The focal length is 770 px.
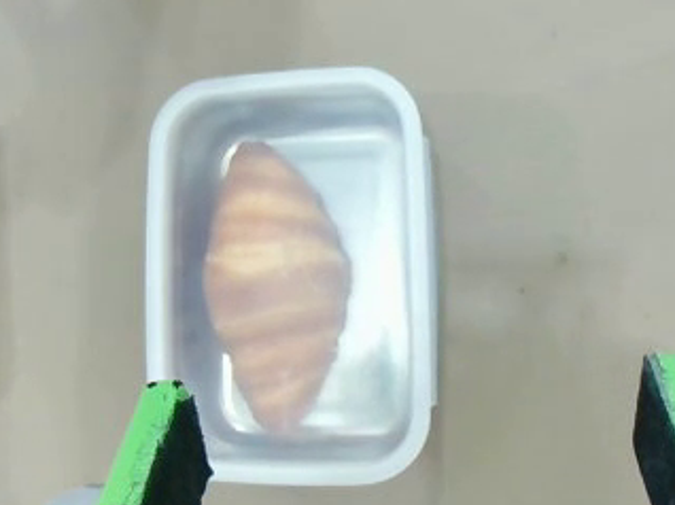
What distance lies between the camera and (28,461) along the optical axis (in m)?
0.435

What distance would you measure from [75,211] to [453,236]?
0.719 ft

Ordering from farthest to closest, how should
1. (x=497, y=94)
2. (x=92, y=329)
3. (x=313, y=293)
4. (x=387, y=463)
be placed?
(x=92, y=329) > (x=497, y=94) > (x=313, y=293) > (x=387, y=463)

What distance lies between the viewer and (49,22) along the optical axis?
45.6cm

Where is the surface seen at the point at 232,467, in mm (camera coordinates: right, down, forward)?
(-52, 106, 370)

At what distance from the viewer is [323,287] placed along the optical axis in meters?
0.374

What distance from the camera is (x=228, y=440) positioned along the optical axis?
39.7 cm

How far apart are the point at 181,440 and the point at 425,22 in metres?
0.327

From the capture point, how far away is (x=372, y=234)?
399 mm

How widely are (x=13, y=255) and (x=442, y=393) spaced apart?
10.47 inches

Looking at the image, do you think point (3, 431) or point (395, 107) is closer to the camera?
point (395, 107)

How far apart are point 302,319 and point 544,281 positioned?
12.3 centimetres

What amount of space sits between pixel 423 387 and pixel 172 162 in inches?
6.29

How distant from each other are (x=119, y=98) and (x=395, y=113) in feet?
0.568

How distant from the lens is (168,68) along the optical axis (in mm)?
435

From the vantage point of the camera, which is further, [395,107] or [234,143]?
[234,143]

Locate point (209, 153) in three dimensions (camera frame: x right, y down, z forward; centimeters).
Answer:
(-6.6, -5.0, 38.9)

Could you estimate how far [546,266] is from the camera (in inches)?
15.09

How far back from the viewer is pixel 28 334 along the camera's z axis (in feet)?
1.446

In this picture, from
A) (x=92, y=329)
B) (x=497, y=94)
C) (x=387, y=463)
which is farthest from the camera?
(x=92, y=329)

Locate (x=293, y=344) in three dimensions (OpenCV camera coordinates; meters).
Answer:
(-0.021, 0.044, 0.370)

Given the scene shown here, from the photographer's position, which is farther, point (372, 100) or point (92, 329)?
point (92, 329)

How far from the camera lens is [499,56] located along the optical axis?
396 mm
